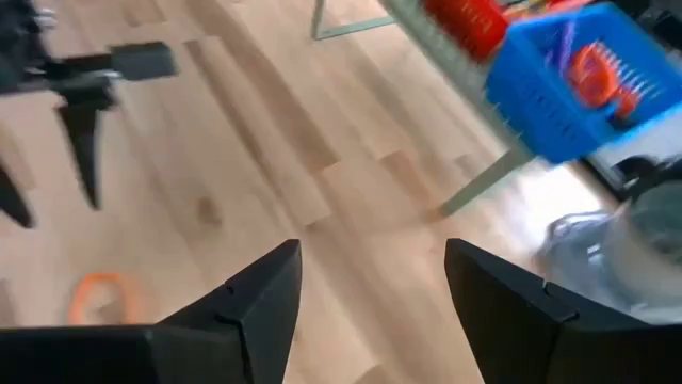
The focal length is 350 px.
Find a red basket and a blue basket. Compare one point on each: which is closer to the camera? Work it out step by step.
Red basket: at (470, 19), depth ≈ 29.7 cm
Blue basket: at (565, 128), depth ≈ 24.5 cm
Compare the depths: 24.5 < 29.7
Answer: blue basket
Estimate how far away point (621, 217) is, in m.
0.326
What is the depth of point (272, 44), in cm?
45.6
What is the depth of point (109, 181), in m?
0.321
